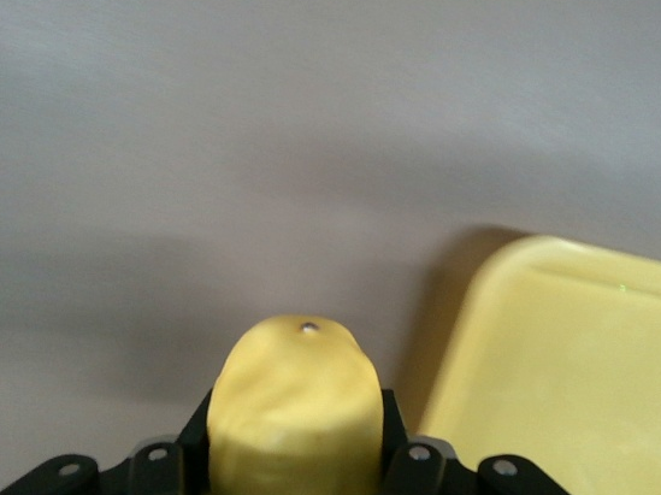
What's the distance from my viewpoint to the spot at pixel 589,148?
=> about 9.4 in
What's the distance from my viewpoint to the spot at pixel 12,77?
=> about 8.0 in
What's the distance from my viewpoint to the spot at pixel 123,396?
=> about 9.8 in
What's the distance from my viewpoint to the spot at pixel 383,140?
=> about 9.0 in
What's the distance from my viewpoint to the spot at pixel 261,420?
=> about 4.3 in
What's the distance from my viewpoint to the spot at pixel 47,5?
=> about 7.7 in
